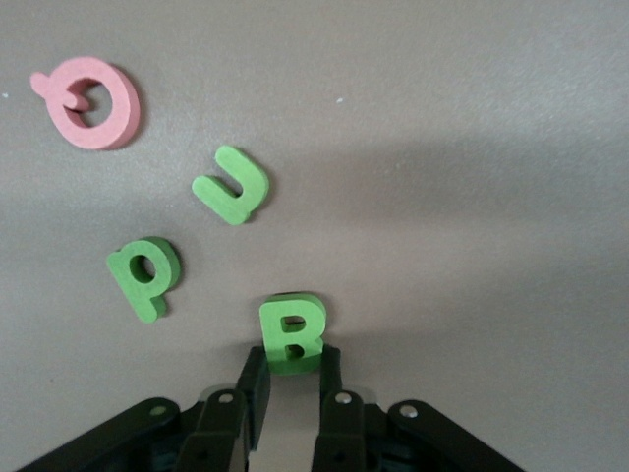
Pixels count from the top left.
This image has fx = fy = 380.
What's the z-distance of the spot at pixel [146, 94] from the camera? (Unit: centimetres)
The camera is 14.6 cm from the spot at pixel [146, 94].
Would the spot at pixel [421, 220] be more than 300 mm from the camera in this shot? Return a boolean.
false
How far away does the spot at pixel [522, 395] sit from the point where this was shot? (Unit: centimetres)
The spot at pixel [522, 395] sits about 16.1 cm away.
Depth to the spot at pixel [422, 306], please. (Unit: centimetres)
Approximately 15.6 cm.
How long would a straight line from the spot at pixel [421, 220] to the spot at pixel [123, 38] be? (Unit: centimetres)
Best guess: 13.3 cm.
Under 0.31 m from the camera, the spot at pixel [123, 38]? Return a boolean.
true
